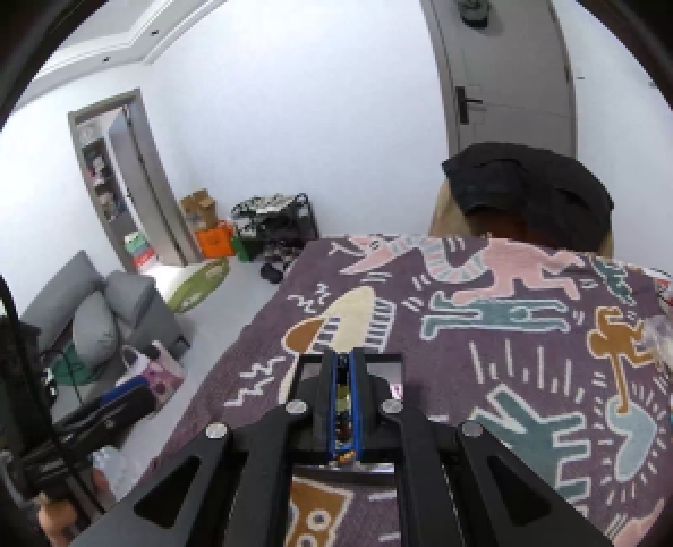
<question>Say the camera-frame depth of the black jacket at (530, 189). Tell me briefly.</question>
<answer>I'd estimate 464 millimeters.</answer>
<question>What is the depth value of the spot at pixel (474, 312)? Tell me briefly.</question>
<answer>Maybe 321 millimeters.</answer>
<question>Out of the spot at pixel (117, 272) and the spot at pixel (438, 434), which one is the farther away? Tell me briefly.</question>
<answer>The spot at pixel (117, 272), it's more distant.</answer>
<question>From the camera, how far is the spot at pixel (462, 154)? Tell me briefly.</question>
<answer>About 560 millimeters from the camera.</answer>
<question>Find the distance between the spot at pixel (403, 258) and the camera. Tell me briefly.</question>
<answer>Around 448 millimeters.</answer>
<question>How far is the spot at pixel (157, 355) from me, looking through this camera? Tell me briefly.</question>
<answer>Approximately 1107 millimeters.</answer>
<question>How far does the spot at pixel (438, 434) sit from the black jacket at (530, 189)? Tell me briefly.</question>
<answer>Estimated: 649 millimeters.</answer>
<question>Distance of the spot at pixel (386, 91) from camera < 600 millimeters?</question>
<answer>No.</answer>
